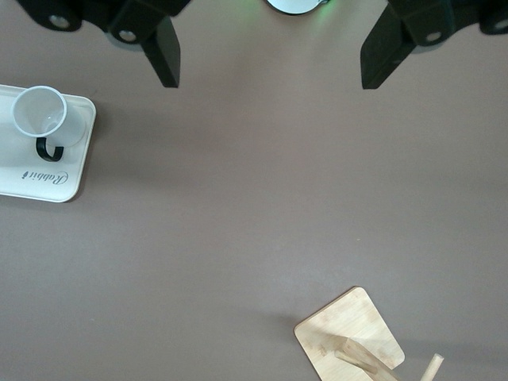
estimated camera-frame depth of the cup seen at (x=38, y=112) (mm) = 576
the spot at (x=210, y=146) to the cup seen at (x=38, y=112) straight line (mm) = 329
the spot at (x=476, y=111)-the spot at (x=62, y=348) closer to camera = spot at (x=62, y=348)
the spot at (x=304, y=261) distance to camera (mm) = 611
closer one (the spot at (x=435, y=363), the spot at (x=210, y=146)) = spot at (x=435, y=363)
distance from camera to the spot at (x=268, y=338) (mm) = 584
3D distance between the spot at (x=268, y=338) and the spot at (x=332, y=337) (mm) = 123
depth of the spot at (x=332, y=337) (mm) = 585
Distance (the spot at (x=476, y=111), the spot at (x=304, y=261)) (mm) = 516
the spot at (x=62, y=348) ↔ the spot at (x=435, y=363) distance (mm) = 607
